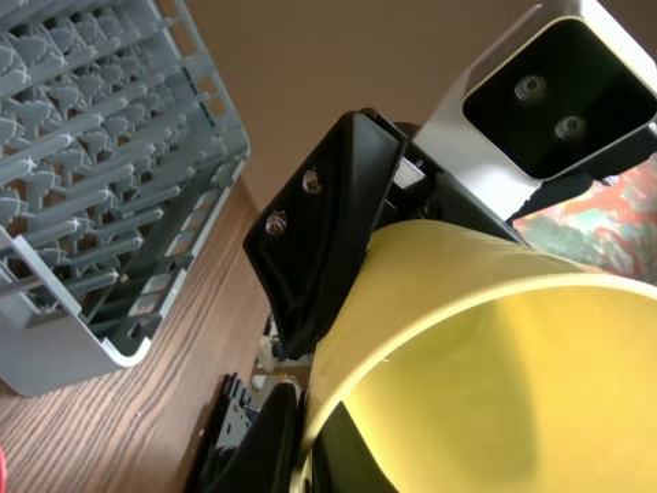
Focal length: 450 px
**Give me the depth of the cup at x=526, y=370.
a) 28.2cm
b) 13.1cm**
b

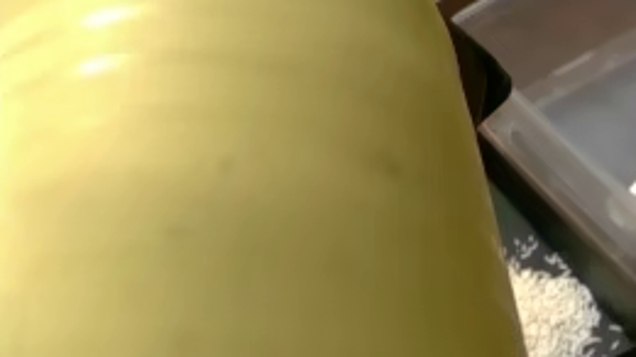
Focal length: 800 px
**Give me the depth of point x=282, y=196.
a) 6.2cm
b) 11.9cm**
a

